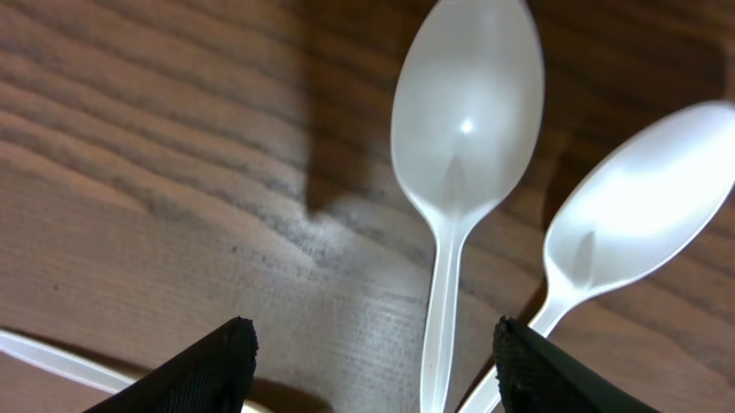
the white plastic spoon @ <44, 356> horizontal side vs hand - Left
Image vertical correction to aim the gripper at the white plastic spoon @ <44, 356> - Down
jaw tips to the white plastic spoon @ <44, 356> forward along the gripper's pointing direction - 5 cm
